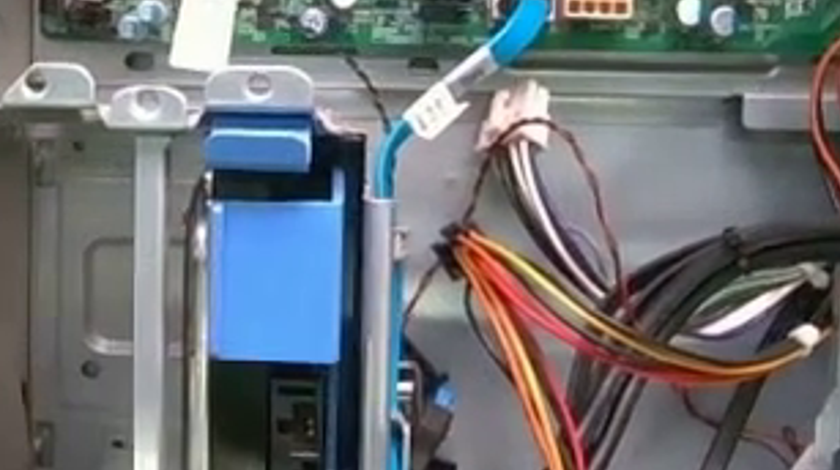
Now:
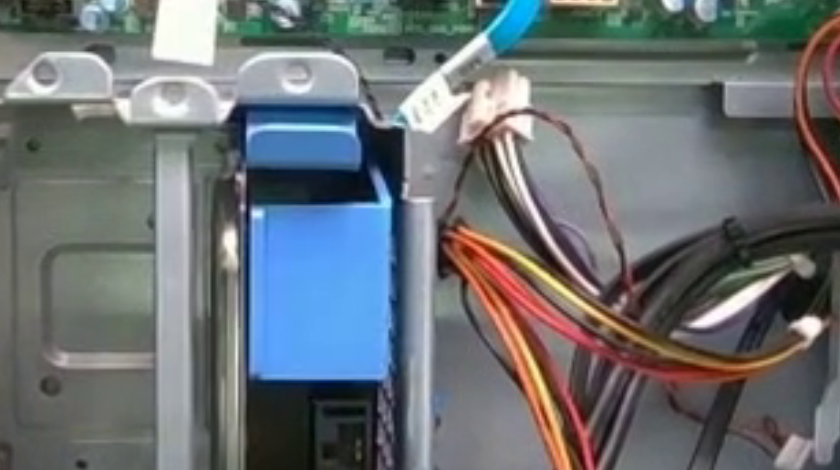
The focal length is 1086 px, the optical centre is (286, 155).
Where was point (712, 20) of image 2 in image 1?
[730, 34]
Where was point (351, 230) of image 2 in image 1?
[305, 226]
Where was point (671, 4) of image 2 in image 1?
[686, 17]
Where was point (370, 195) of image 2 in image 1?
[325, 194]
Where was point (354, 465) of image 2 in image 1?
[307, 441]
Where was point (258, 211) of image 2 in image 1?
[218, 207]
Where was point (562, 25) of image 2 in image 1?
[580, 38]
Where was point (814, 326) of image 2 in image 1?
[812, 335]
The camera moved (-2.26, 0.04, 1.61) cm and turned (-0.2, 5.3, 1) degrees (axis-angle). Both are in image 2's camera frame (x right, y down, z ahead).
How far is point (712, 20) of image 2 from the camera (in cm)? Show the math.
Same point in image 1: (730, 34)
Lens distortion: small
Without the rotation = (730, 34) rotated by (0.2, -5.3, -1) degrees = (615, 28)
Disparity in x = 615 - 712 = -97 px
Pixels from centre = 615 - 286 = 329 px
Depth = (focal length · move right - pixels from centre · move ahead) / disparity = (1086 · (-2.26) - 329 · 1.61) / (-97) = (-2454.36 - 529.69) / (-97) = -2984.05 / (-97) = 30.8 cm
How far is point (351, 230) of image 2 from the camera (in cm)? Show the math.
Same point in image 1: (305, 226)
Lens distortion: small
Without the rotation = (305, 226) rotated by (0.2, -5.3, -1) degrees = (206, 223)
Disparity in x = 206 - 351 = -145 px
Pixels from centre = 206 - 286 = -80 px
Depth = (focal length · move right - pixels from centre · move ahead) / disparity = (1086 · (-2.26) - (-80) · 1.61) / (-145) = (-2454.36 - (-128.8)) / (-145) = -2325.56 / (-145) = 16.0 cm
